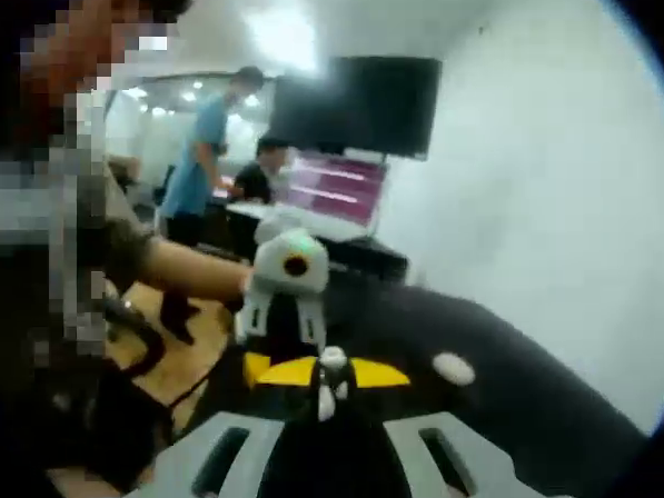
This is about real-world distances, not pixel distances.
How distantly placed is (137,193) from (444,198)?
3.294 meters

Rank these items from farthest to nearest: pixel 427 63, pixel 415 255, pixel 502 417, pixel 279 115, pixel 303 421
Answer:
pixel 415 255
pixel 279 115
pixel 427 63
pixel 502 417
pixel 303 421

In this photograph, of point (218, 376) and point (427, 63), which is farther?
point (427, 63)

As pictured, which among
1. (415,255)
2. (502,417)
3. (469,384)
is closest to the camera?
(502,417)

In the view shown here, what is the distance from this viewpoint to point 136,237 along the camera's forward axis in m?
0.246

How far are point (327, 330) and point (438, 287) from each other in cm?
84.7

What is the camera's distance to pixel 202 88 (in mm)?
2093

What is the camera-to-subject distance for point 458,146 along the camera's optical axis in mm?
986

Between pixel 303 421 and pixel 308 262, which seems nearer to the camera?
pixel 303 421

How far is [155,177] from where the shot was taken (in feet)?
7.317

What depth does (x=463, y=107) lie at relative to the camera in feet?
3.118

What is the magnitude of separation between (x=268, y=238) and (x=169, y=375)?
3.625 feet

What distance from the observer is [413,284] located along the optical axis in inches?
48.69

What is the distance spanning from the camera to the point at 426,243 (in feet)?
3.876

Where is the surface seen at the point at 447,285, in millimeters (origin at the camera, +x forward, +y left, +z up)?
(932, -505, -158)

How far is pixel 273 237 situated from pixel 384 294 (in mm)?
395

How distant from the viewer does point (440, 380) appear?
9.34 inches

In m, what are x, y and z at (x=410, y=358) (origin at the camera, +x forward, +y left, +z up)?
(0.283, -0.107, -0.149)

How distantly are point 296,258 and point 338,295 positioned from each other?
0.261 metres

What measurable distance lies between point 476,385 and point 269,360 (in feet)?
0.875

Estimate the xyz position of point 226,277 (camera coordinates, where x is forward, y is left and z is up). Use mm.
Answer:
(290, 141, -38)

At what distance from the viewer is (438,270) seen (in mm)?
1024
